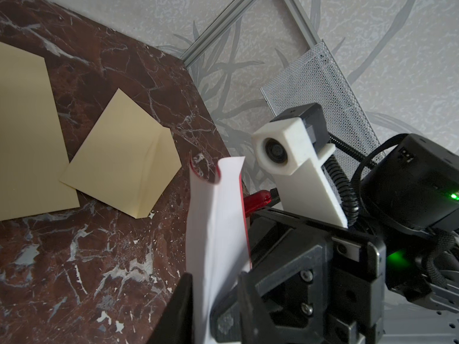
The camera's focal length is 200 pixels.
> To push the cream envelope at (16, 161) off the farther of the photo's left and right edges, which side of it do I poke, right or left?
left
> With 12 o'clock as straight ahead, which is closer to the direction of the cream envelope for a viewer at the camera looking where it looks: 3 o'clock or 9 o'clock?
9 o'clock
